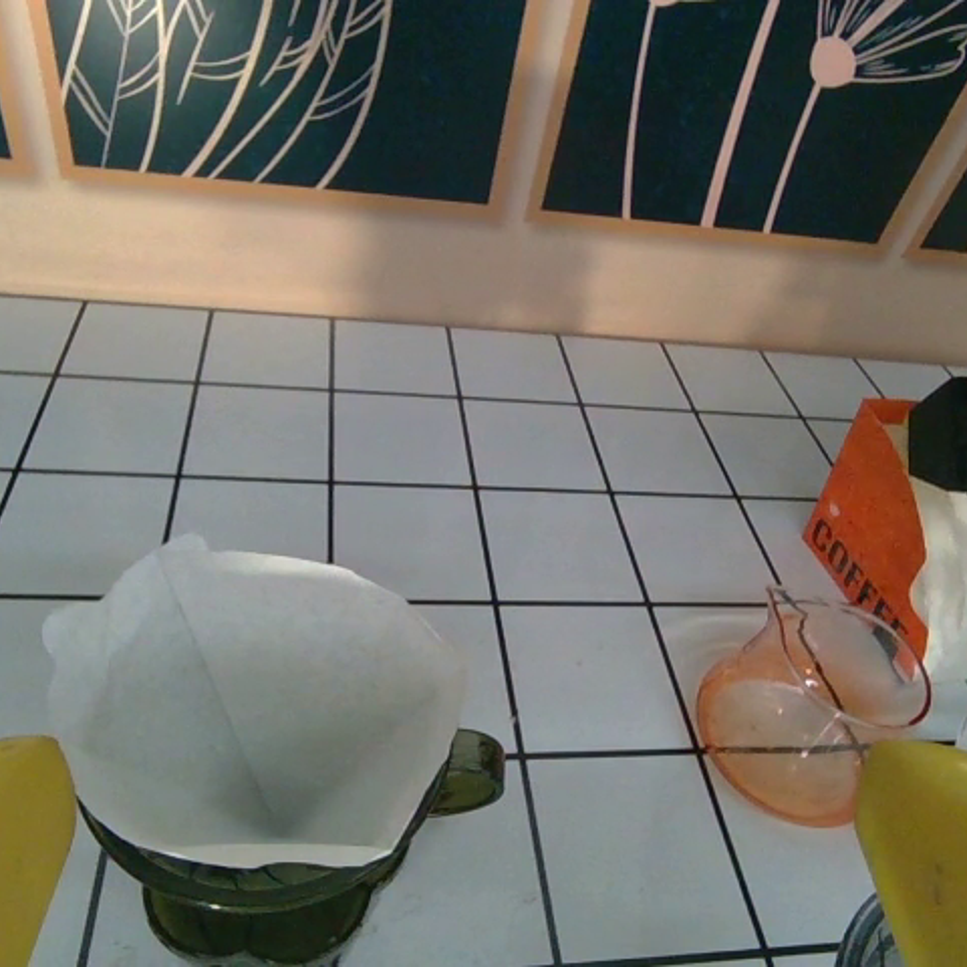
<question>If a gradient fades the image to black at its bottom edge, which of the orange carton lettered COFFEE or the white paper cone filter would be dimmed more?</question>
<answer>the white paper cone filter</answer>
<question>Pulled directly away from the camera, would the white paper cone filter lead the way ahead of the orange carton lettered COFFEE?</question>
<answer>no</answer>
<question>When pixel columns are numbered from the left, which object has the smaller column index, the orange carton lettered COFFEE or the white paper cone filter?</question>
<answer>the white paper cone filter</answer>
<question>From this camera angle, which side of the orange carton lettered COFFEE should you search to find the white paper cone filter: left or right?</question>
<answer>left</answer>
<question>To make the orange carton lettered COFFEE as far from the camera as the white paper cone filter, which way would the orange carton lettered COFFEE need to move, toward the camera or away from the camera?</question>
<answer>toward the camera</answer>
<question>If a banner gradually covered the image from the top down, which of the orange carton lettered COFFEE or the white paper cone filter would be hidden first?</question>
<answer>the orange carton lettered COFFEE</answer>
